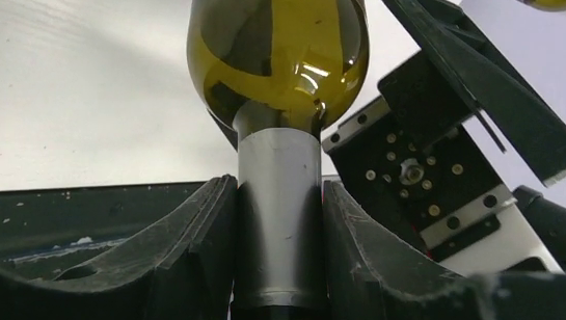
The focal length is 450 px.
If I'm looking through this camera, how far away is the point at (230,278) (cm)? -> 13.1
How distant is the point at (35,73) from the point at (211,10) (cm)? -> 17.4
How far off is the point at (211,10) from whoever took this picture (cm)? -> 15.6
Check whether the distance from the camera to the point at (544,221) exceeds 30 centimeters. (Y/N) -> N.
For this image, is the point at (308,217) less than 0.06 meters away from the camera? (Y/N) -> N.
